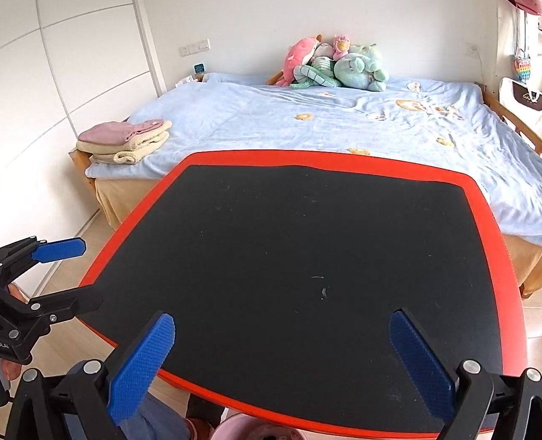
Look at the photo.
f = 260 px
distance camera pixel x=329, y=411
204 millimetres

How far back from the lens is the bed seen at x=343, y=136?
767 millimetres

In this photo, does pixel x=235, y=94 lie less than 600 millimetres from the point the shot was taken from? (Y/N)
N

Calculate the distance from the bed seen at x=343, y=136 to pixel x=423, y=383.
792 millimetres

ok so pixel x=285, y=103 and pixel x=175, y=305, which one is further away from the camera in this shot
Pixel x=285, y=103

Tell me the distance between the camera and pixel x=90, y=81.
1186 millimetres

I need to know: is pixel x=242, y=307 over 700 millimetres from the camera? (Y/N)
N

